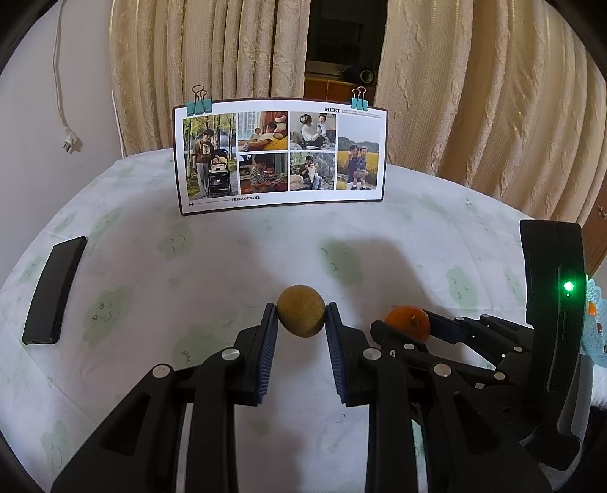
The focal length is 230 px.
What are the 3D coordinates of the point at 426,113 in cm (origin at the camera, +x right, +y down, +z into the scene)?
(32.8, -35.7, 46.9)

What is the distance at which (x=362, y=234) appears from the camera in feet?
0.903

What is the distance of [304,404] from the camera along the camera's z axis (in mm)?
134

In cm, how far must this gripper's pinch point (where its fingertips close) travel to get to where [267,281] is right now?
8.8

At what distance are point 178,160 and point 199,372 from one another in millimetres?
264

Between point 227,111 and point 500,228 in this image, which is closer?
point 227,111

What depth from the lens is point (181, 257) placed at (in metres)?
0.224

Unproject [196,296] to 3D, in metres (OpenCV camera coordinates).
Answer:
(-0.094, 0.041, 0.191)

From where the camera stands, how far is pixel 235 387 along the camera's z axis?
6.4cm

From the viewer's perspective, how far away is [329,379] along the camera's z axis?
14.9 cm

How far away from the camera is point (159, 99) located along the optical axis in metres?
0.519

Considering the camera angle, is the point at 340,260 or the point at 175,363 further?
the point at 340,260

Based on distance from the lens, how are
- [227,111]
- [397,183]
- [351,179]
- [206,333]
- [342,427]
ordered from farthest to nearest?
[397,183]
[351,179]
[227,111]
[206,333]
[342,427]

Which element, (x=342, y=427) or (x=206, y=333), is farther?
(x=206, y=333)

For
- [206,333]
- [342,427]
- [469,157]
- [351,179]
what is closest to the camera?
[342,427]

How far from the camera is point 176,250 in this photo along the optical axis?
0.754 ft

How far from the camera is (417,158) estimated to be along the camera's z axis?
554 millimetres

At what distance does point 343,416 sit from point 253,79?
625 millimetres

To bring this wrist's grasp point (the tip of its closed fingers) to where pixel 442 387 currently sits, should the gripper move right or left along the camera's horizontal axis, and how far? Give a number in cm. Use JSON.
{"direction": "right", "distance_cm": 4.4}

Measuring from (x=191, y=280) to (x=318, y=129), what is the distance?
0.235m

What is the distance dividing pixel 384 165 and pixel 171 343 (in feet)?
1.131

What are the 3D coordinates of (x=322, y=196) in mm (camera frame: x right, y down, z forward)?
(29, -74, 315)

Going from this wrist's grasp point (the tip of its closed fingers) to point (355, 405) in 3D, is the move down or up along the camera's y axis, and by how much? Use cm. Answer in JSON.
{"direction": "down", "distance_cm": 1.7}

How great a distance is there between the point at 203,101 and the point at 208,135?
0.046 meters

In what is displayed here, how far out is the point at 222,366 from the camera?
0.227 feet

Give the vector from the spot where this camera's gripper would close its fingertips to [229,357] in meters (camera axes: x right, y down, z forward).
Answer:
(-0.025, 0.003, -0.056)
